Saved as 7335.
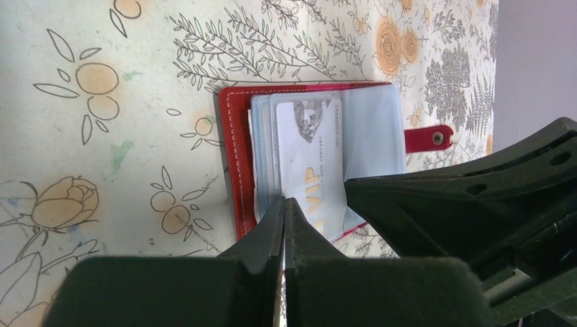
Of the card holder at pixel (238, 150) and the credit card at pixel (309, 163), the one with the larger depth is the credit card.
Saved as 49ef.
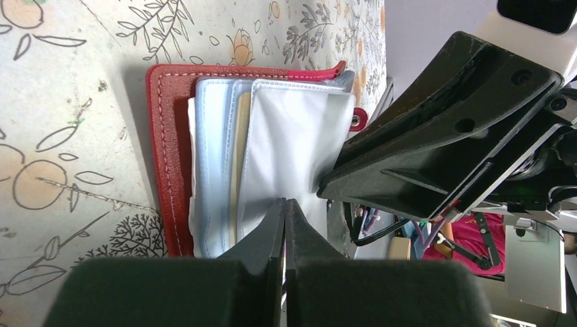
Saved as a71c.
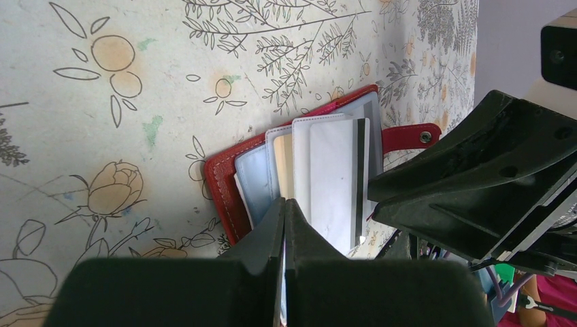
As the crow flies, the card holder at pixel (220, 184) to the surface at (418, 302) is 10.5 centimetres.
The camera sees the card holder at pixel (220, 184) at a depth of 12.5 centimetres.
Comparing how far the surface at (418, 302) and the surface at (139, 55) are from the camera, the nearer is the surface at (418, 302).
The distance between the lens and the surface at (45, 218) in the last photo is 8.5 centimetres.
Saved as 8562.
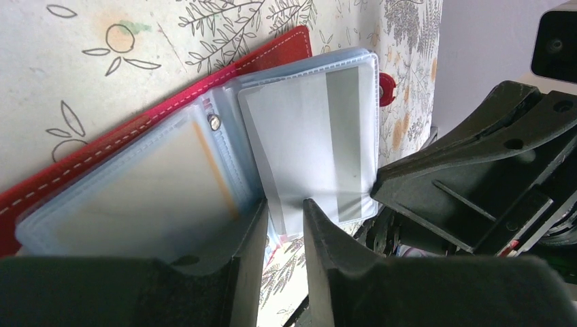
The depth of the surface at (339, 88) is 11.8 centimetres.
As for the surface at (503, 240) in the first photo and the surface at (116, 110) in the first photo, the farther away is the surface at (503, 240) in the first photo.
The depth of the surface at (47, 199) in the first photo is 9.4 centimetres.
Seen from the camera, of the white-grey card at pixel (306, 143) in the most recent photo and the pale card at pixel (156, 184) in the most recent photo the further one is the white-grey card.
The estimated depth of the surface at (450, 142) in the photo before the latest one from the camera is 20.3 centimetres.
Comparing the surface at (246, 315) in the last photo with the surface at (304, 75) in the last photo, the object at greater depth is the surface at (304, 75) in the last photo.
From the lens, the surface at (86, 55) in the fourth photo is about 8.0 centimetres away.
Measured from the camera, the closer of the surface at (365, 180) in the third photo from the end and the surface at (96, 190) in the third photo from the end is the surface at (96, 190) in the third photo from the end.
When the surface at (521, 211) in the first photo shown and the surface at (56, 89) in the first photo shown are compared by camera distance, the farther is the surface at (521, 211) in the first photo shown.
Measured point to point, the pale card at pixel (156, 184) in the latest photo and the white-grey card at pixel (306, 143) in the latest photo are 6.3 centimetres apart.
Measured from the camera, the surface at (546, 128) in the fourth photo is 15.2 centimetres away.
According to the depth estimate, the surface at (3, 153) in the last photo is 6.9 centimetres from the camera.
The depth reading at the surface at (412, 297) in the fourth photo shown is 3.1 centimetres.
